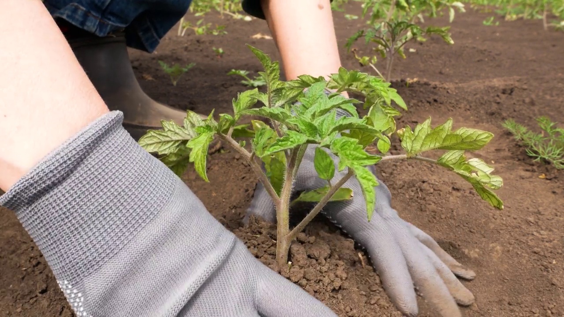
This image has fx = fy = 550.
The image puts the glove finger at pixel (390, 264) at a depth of 474 mm.
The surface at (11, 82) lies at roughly 390 mm from the camera.
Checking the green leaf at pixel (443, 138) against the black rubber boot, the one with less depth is the green leaf.
